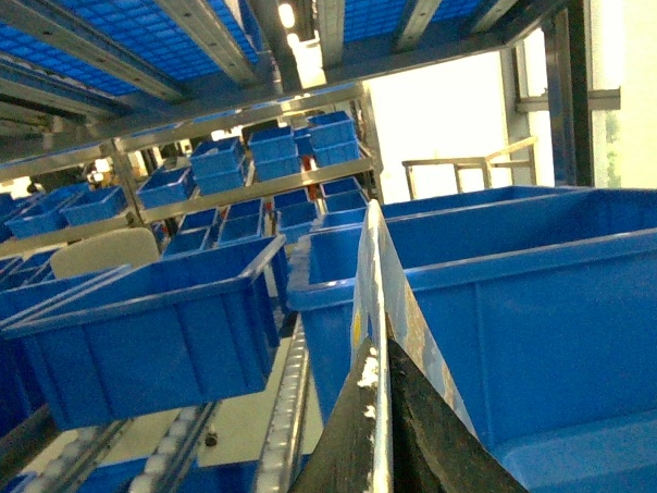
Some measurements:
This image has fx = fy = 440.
> please estimate depth for the spot at pixel (x=27, y=352)
Report lengths in inches. Return JSON.
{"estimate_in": 23.3}
> Depth estimate for the spot at pixel (x=205, y=358), please. Report lengths in inches. Return JSON.
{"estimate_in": 23.8}
> Compute the depth of the spot at pixel (x=67, y=444) in camera coordinates. Report lengths in inches. Return JSON.
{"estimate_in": 23.1}
> I want to know how far the spot at pixel (x=398, y=432) is from the camera. Report lengths in inches. Return JSON.
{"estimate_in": 2.9}
